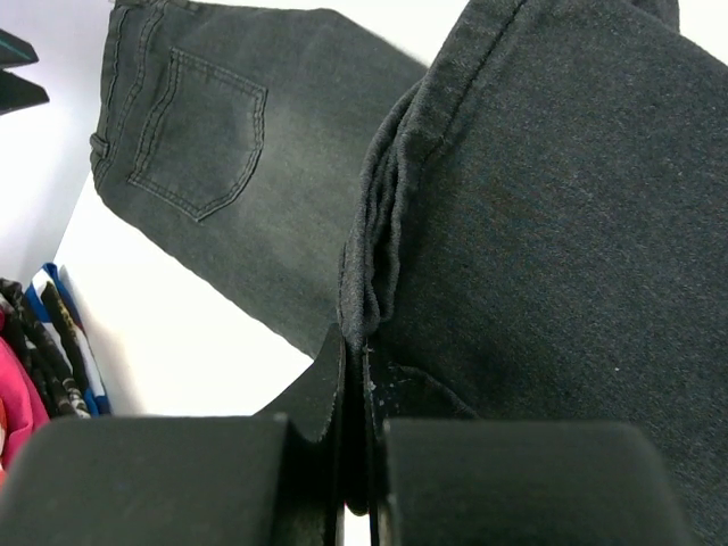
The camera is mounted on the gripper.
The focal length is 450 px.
is pixel [127, 469] behind pixel [151, 216] depth-wise
no
I want to know how far pixel [127, 469] is from pixel [507, 190].
About 0.183 m.
What's the z-distance of pixel [589, 279] from the camera?
0.177 m or so.
